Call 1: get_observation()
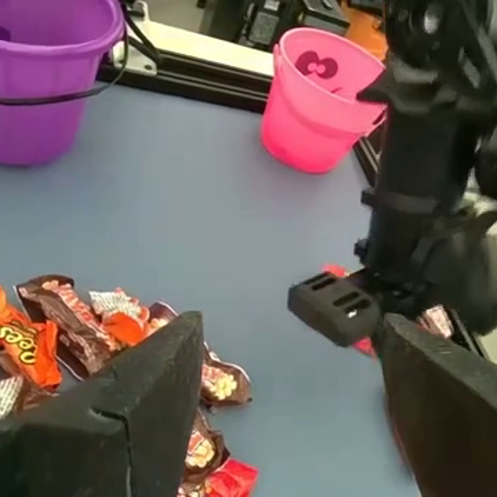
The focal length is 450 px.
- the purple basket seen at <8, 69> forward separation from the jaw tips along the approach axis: 9 inches
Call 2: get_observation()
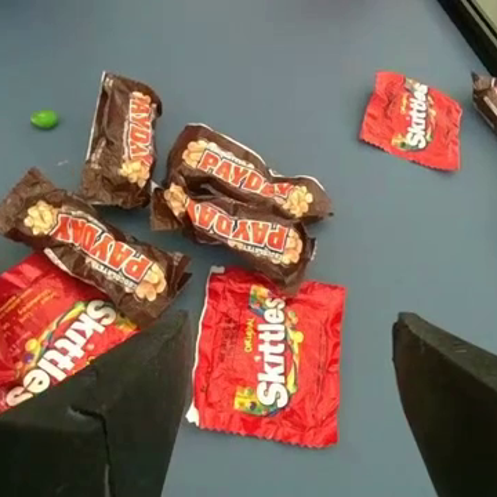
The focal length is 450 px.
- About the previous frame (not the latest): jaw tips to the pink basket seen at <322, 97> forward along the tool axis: 15 inches
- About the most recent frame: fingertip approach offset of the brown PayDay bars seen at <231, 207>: 5 inches
